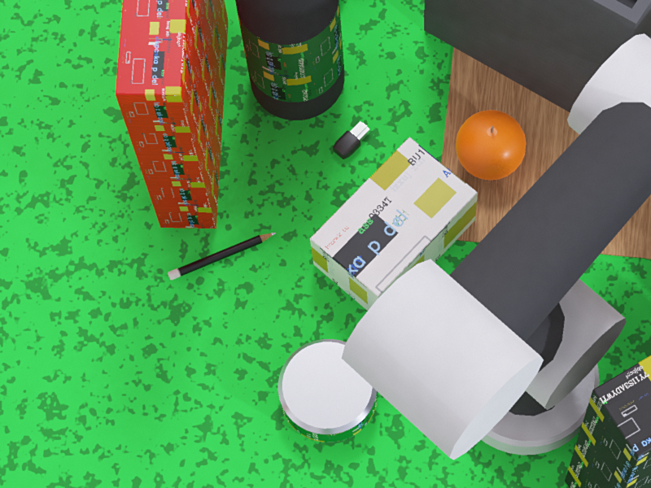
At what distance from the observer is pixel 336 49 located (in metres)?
1.68

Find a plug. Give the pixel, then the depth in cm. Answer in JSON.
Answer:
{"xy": [351, 141], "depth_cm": 174.1}

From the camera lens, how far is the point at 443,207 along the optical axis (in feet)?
5.43

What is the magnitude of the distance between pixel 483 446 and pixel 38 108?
518mm

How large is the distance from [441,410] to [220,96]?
1.834 ft

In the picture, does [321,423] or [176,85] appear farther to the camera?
[321,423]

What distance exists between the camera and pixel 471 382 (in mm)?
1269

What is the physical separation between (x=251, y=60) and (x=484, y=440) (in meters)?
0.39

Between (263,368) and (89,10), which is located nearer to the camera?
(263,368)

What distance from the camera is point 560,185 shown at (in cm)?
141.1

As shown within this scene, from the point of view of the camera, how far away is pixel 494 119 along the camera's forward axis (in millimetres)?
1695

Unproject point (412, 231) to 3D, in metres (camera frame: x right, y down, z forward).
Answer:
(0.075, -0.011, 1.649)

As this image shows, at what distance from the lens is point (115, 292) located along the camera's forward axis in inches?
67.47

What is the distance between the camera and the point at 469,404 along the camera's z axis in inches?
49.95

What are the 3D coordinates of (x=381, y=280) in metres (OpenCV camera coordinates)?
(0.047, 0.031, 1.635)

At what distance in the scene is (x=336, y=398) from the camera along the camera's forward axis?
163.4cm

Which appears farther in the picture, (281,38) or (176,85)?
(281,38)

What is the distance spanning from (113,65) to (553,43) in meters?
0.42
